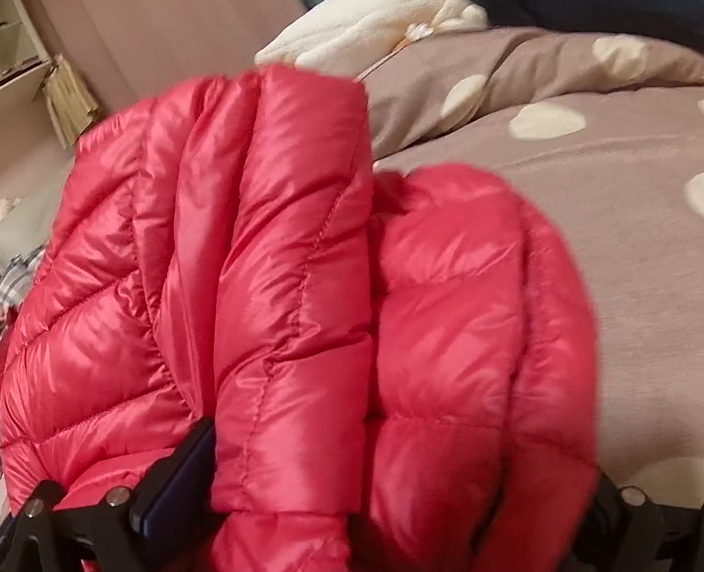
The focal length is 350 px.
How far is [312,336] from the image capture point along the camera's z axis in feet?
0.27

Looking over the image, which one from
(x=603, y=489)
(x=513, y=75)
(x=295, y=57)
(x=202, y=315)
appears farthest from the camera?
(x=295, y=57)

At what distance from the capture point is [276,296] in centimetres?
8.5

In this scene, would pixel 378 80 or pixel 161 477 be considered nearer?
pixel 161 477

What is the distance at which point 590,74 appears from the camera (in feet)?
0.71

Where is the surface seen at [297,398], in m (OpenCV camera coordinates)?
(-0.013, 0.025, 0.076)

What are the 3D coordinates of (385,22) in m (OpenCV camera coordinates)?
(0.038, -0.380, 0.397)

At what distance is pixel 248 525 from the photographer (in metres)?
0.07

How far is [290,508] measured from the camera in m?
0.06

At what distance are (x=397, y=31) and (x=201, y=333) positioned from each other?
0.49 m

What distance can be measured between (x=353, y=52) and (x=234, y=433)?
516 millimetres

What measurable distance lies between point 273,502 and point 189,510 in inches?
1.21

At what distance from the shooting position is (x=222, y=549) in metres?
0.06

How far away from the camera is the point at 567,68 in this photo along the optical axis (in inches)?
8.78

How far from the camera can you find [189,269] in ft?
0.33

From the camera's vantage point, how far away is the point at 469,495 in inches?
2.51

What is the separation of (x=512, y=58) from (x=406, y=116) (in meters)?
0.11

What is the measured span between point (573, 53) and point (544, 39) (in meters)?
0.03

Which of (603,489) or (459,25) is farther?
(459,25)

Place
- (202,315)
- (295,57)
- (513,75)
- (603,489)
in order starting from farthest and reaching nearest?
(295,57) > (513,75) > (202,315) > (603,489)

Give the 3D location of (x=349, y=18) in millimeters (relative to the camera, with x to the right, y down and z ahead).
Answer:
(-12, -389, 401)

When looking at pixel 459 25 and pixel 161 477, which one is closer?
pixel 161 477

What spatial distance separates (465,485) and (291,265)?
6.7cm
